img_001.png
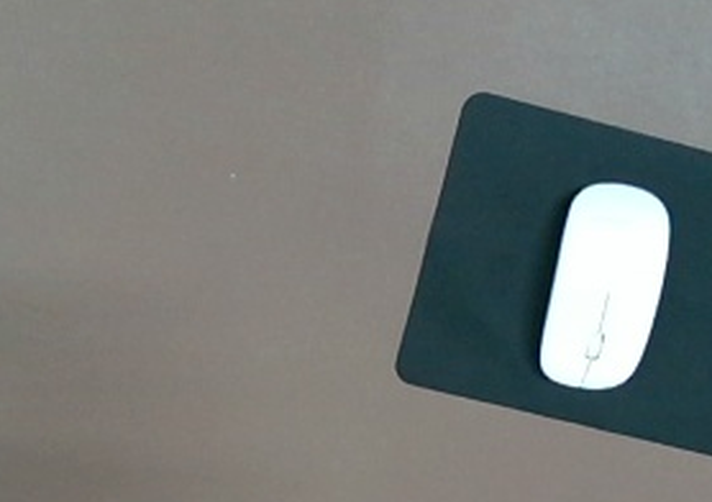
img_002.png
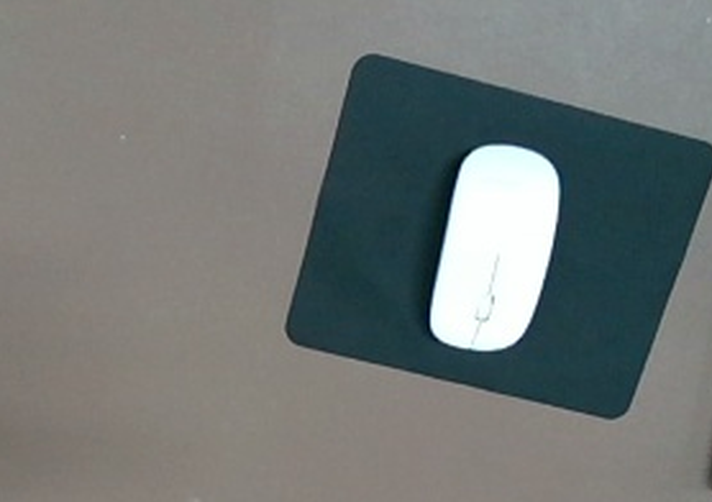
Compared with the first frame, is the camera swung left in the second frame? No
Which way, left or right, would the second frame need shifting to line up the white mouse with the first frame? Right
